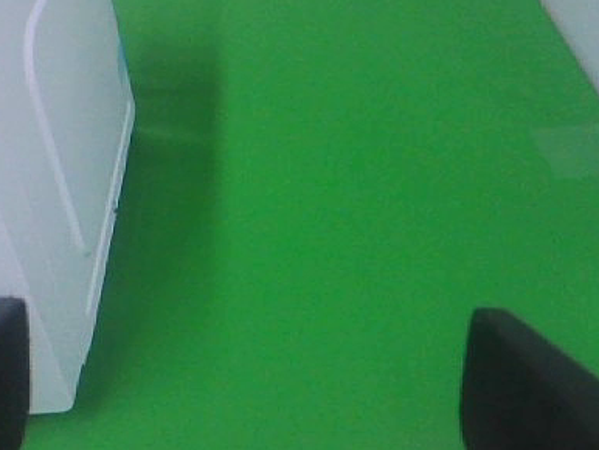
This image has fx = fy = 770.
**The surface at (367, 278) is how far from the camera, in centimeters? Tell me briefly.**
The camera is separated from the surface at (367, 278) by 51.4cm.

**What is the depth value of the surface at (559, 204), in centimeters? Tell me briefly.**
The depth of the surface at (559, 204) is 55.4cm.

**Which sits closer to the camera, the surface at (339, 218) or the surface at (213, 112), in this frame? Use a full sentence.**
Comparing how far the surface at (339, 218) and the surface at (213, 112) are from the camera, the nearer is the surface at (339, 218).

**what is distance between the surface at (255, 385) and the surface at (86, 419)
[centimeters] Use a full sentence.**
Measured point to point, the surface at (255, 385) and the surface at (86, 419) are 9.7cm apart.

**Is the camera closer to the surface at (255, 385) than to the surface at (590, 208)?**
Yes.

